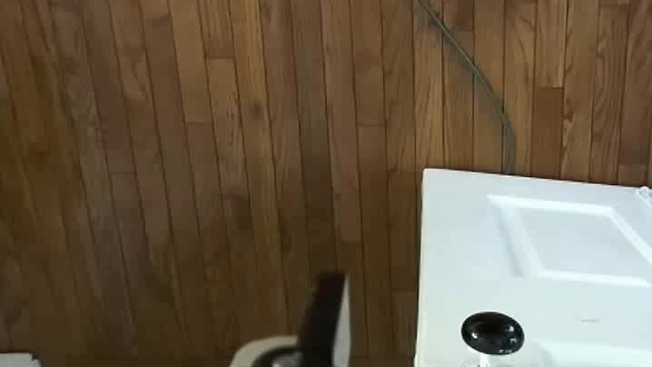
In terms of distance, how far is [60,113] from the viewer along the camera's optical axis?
55.81 inches

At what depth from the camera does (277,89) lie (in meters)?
1.335

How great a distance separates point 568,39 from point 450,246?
21.97 inches

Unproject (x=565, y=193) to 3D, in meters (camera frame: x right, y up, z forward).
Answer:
(0.448, -0.017, 1.206)

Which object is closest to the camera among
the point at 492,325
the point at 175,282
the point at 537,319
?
the point at 492,325

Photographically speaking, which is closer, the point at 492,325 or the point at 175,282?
the point at 492,325

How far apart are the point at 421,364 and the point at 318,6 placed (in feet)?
2.799

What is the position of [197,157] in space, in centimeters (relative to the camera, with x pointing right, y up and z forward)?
(-25.7, 5.1, 140.0)

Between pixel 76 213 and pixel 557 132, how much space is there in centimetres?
101.1

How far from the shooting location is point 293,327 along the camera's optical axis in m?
1.476

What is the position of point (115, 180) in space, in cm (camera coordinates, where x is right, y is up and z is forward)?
(-42.9, 0.4, 144.2)

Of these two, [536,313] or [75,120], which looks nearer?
[536,313]

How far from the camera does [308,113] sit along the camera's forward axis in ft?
4.389

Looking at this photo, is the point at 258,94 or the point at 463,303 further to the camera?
the point at 258,94

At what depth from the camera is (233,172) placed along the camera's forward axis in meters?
1.397

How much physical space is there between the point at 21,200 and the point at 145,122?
13.17 inches

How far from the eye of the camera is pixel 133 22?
134.3cm

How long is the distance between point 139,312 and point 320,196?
49.9 cm

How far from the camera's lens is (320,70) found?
131.1 centimetres

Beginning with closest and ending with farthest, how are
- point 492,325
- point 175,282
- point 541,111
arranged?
point 492,325 → point 541,111 → point 175,282

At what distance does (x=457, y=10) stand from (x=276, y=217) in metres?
0.552

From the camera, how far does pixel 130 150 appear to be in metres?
1.417

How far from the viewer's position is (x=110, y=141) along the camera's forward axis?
141.9cm
